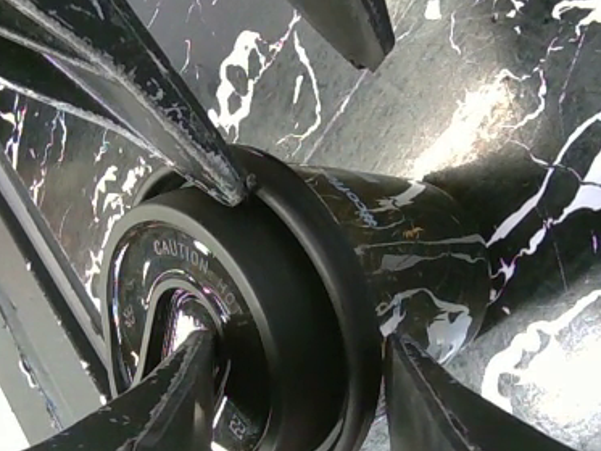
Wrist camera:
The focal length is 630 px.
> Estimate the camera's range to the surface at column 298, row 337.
Around 5.1 in.
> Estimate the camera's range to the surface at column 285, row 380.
Around 5.0 in.
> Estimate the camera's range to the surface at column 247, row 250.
Around 5.1 in.
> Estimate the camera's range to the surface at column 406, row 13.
Around 8.7 in.
